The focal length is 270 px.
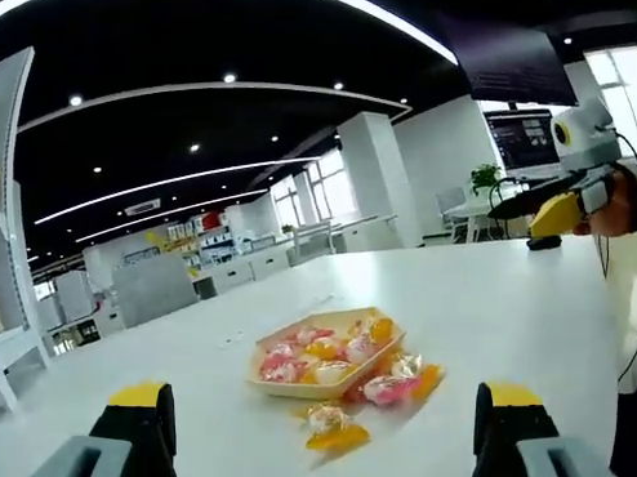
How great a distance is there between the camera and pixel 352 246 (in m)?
3.331

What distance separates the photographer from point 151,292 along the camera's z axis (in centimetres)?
126.7

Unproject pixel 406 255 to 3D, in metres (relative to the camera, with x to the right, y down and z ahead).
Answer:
(0.290, 0.055, 0.864)

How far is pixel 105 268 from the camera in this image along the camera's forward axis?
195.11 inches

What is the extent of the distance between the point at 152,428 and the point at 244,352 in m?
0.413

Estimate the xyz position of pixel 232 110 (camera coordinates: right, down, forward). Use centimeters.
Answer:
(-122.9, -185.2, 347.8)

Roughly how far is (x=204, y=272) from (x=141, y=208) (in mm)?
4033

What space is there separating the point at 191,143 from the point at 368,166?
2.953 m

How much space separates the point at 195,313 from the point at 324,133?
4.917 m

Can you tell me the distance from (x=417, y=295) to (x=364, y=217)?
4238mm

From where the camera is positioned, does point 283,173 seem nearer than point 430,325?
No

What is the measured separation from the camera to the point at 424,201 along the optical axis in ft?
16.622

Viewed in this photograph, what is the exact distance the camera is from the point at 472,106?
383.1 centimetres

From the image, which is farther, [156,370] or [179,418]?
[156,370]

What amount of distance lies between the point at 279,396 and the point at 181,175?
17.784 ft

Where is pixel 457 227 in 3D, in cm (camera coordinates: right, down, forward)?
(132.4, -12.0, 237.6)

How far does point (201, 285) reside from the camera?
93.16 inches

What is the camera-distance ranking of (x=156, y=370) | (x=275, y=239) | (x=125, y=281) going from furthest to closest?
(x=275, y=239), (x=125, y=281), (x=156, y=370)

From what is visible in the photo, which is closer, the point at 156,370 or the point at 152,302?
the point at 156,370

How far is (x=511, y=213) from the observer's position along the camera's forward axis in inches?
10.56

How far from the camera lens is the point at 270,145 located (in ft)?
16.687

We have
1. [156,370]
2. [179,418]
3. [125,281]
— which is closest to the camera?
[179,418]

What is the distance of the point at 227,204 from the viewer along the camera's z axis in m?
5.934
